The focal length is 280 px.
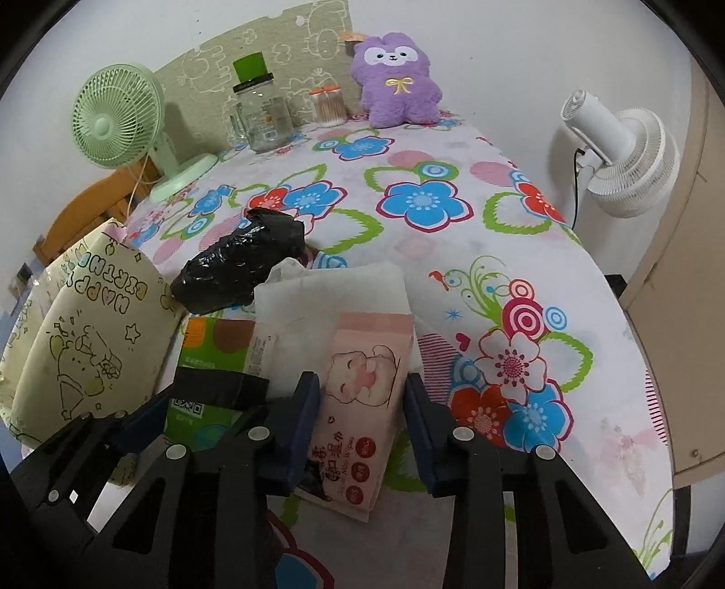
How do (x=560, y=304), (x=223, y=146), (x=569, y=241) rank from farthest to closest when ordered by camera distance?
(x=223, y=146) → (x=569, y=241) → (x=560, y=304)

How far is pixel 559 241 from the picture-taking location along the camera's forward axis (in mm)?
173

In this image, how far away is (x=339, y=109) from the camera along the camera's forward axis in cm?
42.1

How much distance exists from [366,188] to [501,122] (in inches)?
19.41

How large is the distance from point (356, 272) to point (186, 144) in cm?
66.8

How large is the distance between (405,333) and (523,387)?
6.9 centimetres

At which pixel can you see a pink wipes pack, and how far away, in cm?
[363, 399], 11.1 cm

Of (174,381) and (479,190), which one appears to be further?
(479,190)

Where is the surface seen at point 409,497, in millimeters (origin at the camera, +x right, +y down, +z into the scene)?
(21, 81, 101)

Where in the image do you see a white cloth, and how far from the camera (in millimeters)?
[335,290], 146 millimeters

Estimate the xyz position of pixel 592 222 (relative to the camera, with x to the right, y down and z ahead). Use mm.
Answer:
(780, -297, 662)

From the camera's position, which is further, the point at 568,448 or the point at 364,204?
the point at 364,204

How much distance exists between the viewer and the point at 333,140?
380 mm

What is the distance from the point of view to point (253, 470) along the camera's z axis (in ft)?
0.201

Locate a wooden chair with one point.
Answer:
(91, 213)

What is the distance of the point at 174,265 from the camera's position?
0.248m

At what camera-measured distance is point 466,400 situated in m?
0.122

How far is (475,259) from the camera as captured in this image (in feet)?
0.575

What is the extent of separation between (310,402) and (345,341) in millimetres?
35

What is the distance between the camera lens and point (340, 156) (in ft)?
1.069
